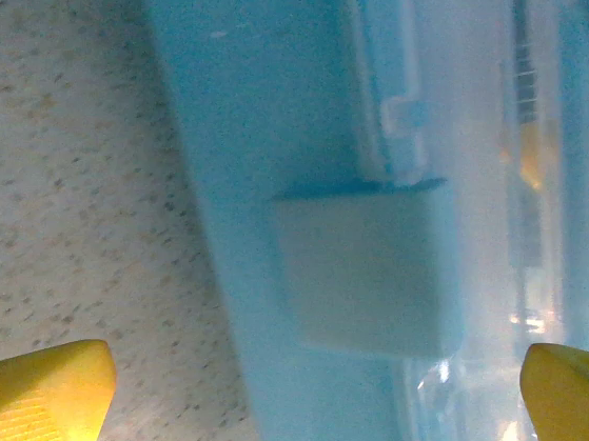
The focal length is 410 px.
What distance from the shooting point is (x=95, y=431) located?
0.090 m

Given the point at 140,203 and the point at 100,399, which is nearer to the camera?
the point at 100,399

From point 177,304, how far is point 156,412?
47 millimetres

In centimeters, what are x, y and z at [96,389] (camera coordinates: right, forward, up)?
(-4.3, 9.0, -3.6)

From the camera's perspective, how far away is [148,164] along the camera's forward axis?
0.559 feet

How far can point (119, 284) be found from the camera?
0.165 meters

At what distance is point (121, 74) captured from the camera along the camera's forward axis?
0.527 feet

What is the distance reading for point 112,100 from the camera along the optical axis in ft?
0.522

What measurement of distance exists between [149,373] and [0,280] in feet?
0.227

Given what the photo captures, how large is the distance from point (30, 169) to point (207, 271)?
82 mm

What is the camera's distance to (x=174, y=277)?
182 mm

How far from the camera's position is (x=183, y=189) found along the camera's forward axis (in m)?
0.183

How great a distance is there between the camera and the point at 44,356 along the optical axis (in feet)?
0.275

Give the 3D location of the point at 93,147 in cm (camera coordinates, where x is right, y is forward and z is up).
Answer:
(-7.6, 15.6, 2.7)

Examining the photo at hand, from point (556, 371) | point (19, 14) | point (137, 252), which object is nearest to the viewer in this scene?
point (556, 371)

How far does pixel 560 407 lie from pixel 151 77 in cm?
17.2

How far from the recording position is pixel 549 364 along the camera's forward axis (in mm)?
81

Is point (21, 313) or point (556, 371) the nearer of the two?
point (556, 371)

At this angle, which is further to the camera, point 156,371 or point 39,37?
point 156,371

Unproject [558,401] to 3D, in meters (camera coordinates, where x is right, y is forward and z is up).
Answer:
(0.052, 0.078, -0.035)

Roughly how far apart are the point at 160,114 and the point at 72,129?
0.116ft

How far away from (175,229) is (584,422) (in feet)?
0.507

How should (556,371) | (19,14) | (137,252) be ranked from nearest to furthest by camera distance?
(556,371), (19,14), (137,252)
